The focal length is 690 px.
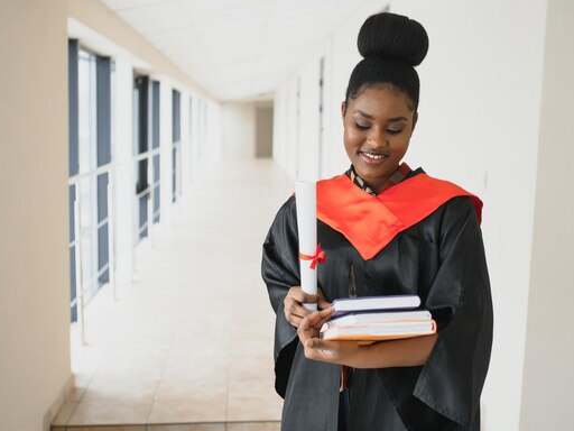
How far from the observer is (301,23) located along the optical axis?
5.24 meters

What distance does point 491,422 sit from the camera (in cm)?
216

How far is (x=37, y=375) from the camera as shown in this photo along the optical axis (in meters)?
2.19

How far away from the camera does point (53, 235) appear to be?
236 cm

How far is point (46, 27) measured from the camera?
222 centimetres

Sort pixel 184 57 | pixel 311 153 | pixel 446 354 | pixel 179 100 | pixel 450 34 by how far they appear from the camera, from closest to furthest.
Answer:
pixel 446 354
pixel 450 34
pixel 184 57
pixel 311 153
pixel 179 100

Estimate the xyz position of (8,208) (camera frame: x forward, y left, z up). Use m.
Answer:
(1.91, 0.76, 0.02)

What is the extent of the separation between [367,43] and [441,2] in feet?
5.79

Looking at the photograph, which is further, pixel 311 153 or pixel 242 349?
pixel 311 153

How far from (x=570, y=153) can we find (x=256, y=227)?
188 inches

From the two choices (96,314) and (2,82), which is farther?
(96,314)

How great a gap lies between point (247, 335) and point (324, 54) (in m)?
4.05

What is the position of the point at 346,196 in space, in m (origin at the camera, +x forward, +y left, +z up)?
(1.20, -0.10, 0.03)

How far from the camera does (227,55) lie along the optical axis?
252 inches

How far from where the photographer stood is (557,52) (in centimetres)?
176

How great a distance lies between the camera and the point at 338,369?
119 cm

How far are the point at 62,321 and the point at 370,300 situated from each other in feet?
5.74

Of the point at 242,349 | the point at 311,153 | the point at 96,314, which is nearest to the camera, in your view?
the point at 242,349

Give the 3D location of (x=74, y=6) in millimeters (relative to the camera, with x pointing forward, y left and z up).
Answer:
(2666, 816, 803)

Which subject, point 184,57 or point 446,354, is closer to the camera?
point 446,354

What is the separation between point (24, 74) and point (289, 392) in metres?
1.30

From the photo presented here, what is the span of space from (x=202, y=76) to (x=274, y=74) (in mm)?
1832

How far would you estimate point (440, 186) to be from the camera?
1.16m
